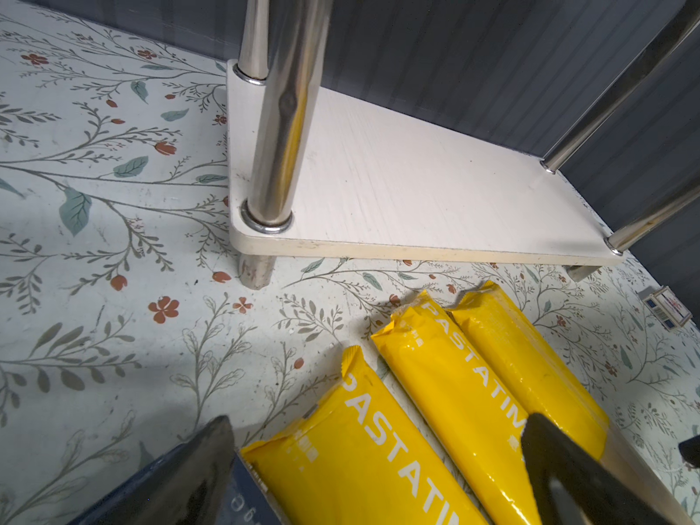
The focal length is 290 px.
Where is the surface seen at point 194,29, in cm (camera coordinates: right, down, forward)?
(-19.8, -28.2, 40.1)

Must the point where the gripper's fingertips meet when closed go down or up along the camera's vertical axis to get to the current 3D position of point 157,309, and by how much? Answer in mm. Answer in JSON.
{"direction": "up", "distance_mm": 24}

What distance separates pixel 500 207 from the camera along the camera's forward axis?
0.313 metres

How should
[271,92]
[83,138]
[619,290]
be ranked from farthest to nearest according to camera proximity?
[619,290]
[83,138]
[271,92]

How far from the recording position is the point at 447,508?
162 millimetres

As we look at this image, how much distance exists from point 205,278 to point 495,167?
35.6 centimetres

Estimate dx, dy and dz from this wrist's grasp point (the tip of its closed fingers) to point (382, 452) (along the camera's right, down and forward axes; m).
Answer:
(0.010, 0.050, 0.073)

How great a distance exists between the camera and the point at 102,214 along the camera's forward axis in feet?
0.726

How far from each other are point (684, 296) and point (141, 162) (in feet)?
2.948

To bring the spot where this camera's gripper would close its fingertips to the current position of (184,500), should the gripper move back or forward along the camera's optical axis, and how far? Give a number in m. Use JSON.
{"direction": "back", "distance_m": 0.019}

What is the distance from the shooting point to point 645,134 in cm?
59.7

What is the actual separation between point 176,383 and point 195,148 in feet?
0.663

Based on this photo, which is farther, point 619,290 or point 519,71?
point 519,71

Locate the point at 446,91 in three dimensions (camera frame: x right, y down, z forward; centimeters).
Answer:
(18.6, -30.5, 54.6)

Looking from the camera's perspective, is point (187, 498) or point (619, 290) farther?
point (619, 290)

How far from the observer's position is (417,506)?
0.156m

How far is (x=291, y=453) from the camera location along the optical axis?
158mm

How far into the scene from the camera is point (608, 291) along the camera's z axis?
1.436 feet

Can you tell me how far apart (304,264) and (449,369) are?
14.1cm

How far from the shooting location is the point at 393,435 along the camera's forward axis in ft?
0.574

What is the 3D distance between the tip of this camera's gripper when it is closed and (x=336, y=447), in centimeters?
8.3

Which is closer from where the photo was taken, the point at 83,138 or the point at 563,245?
the point at 83,138

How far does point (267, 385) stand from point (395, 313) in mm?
104

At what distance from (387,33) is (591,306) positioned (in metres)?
0.489

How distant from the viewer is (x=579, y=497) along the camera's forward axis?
6.4cm

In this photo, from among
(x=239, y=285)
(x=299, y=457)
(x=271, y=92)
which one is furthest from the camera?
(x=239, y=285)

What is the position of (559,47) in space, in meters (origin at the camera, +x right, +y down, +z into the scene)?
(0.402, -0.384, 0.526)
